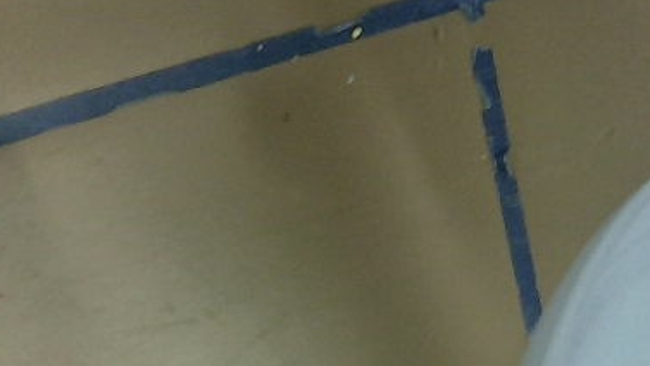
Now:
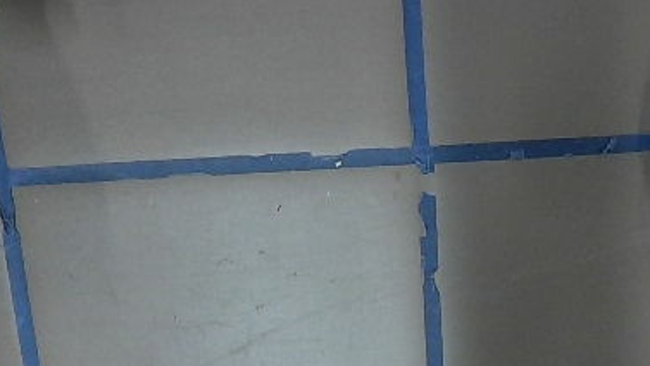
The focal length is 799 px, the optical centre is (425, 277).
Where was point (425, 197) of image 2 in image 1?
[478, 54]
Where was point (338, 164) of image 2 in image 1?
[356, 34]
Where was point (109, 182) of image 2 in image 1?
[19, 139]
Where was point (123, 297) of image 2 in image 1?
[88, 304]
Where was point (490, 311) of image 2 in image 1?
[582, 187]
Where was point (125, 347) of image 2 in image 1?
out of view
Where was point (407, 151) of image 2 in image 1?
out of view
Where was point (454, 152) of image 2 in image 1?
out of view
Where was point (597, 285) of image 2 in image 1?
out of view
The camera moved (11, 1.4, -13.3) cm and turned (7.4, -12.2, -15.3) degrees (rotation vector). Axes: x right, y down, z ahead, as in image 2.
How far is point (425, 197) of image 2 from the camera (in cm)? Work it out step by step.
In image 1: (478, 54)
Lens distortion: small
Corrected for the turn = (478, 54) rotated by (-7.4, 12.2, 15.3) degrees = (694, 199)
Shift in x = 694 - 425 = 269 px
Pixels from centre = 694 - 425 = 269 px
Depth = (focal length · move right - pixels from centre · move ahead) / shift = (799 · 11 - 269 · (-13.3)) / 269 = (8789 - (-3577.7)) / 269 = 12366.7 / 269 = 46.0 cm
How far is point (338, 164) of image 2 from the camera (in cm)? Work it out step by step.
In image 1: (356, 34)
Lens distortion: small
Corrected for the turn = (356, 34) rotated by (-7.4, 12.2, 15.3) degrees = (577, 153)
Shift in x = 577 - 338 = 239 px
Pixels from centre = 577 - 425 = 152 px
Depth = (focal length · move right - pixels from centre · move ahead) / shift = (799 · 11 - 152 · (-13.3)) / 239 = (8789 - (-2021.6)) / 239 = 10810.6 / 239 = 45.2 cm
